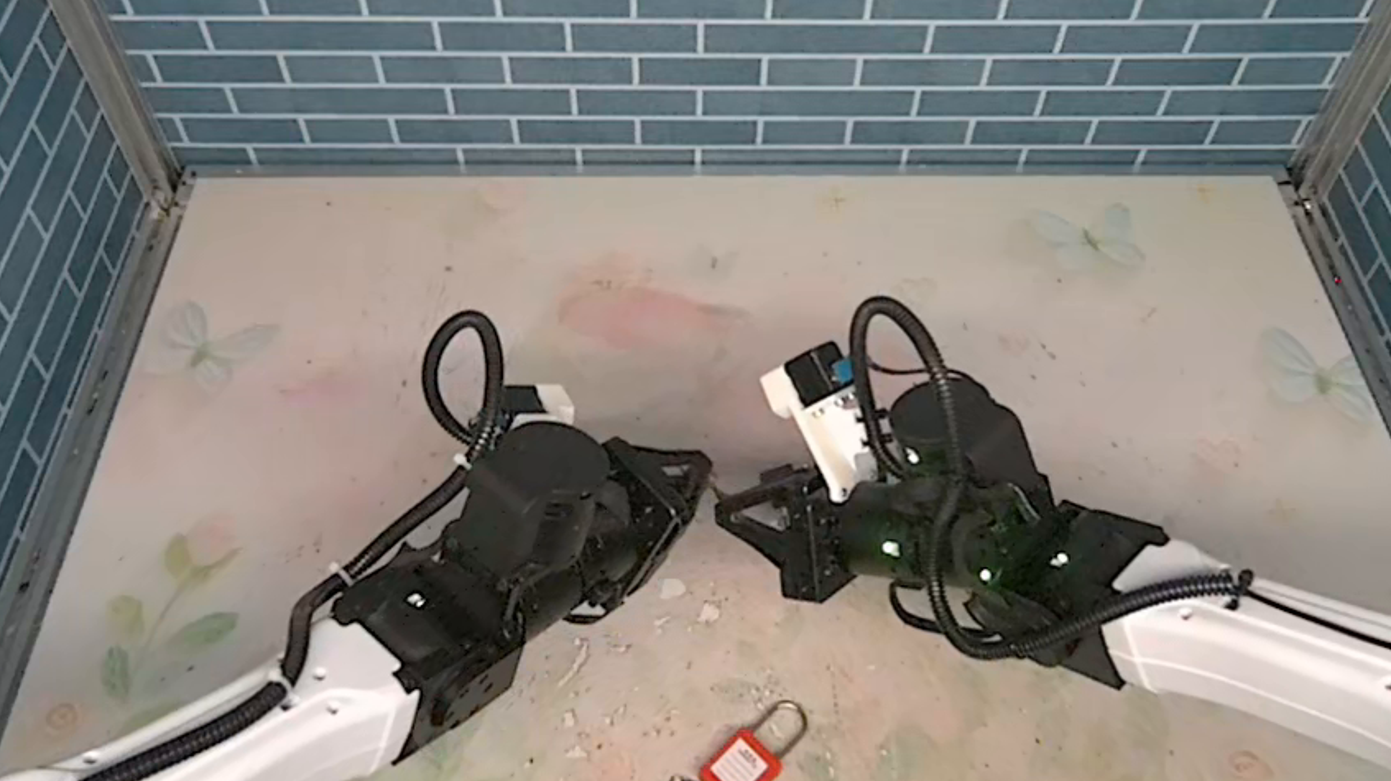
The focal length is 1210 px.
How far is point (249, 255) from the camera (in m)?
1.17
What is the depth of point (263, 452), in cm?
103.3
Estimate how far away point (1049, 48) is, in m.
1.16
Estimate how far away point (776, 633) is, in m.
0.93
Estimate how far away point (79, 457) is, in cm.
107.0
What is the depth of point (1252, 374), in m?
1.10
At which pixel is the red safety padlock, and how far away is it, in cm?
(737, 776), 83.8 cm
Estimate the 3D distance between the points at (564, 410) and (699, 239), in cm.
43.4
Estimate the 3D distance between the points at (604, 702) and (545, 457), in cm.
34.3
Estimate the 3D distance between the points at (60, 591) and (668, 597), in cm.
47.8
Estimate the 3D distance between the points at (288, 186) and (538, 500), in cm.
76.1
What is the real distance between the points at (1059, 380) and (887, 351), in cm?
15.4
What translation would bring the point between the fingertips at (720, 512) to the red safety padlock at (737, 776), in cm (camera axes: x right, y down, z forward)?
1.2, 18.9, 2.9
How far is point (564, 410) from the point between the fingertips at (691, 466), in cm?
9.8
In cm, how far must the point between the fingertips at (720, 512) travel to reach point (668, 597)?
16.6
